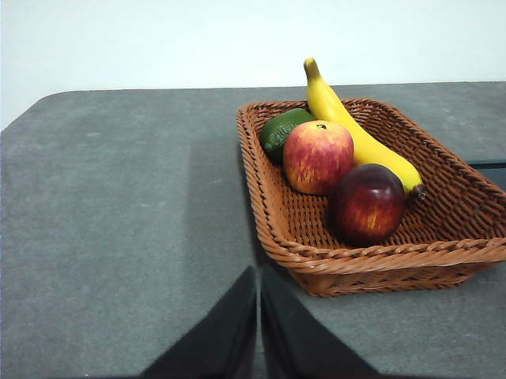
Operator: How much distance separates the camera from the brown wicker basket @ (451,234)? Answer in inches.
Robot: approx. 12.0 in
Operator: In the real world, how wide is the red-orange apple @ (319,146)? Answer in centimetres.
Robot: approx. 6.7 cm
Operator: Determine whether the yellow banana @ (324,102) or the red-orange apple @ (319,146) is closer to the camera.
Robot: the red-orange apple
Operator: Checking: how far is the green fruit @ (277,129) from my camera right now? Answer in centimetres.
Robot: approx. 39.8 cm
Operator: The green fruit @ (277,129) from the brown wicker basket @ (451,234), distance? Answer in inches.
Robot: approx. 7.9 in
